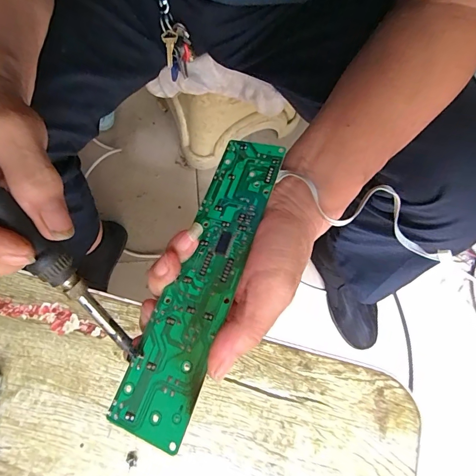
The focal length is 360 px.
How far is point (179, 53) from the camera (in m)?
0.485
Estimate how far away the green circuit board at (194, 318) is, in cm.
23.9
